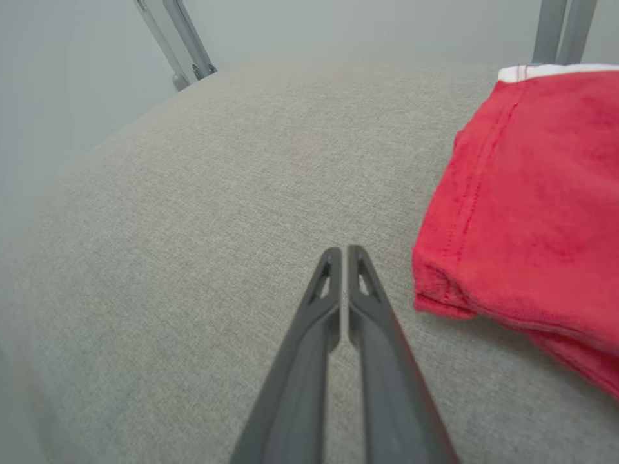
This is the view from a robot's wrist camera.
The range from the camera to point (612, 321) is 0.086 m.
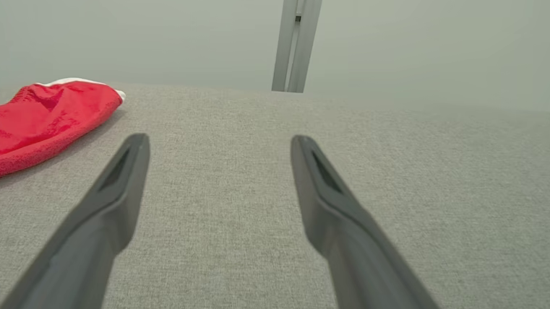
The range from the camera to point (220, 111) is 0.440 m.
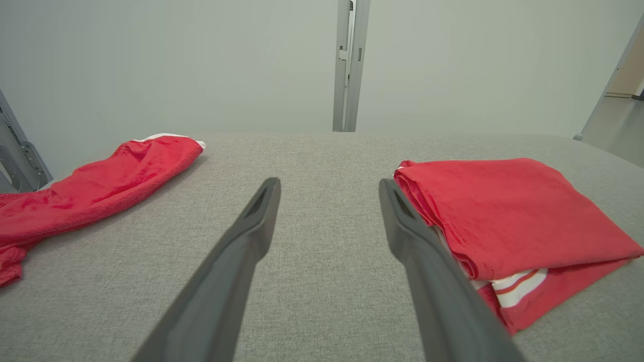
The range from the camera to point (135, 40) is 0.644 m.
